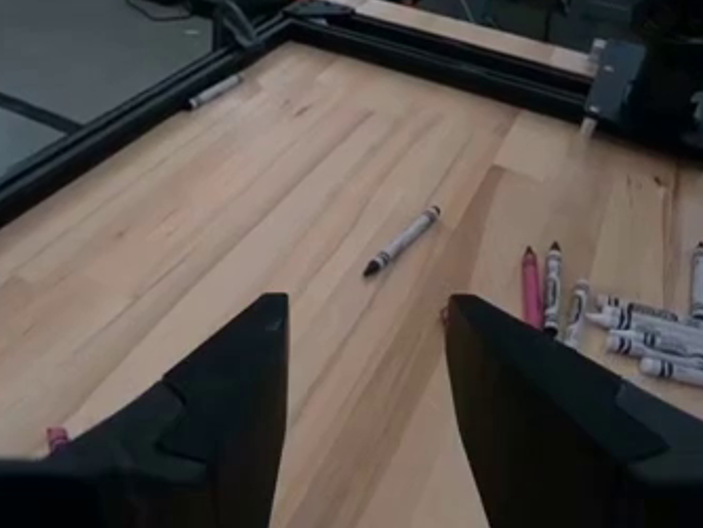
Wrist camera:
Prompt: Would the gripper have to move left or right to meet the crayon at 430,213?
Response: right

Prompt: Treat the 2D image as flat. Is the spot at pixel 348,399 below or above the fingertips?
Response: below

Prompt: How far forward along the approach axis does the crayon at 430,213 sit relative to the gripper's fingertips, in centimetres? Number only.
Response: 35.2

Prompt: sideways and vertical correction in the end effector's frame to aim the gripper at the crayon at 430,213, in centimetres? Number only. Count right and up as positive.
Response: (7.2, -10.9)

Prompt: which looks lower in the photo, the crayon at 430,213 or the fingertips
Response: the fingertips

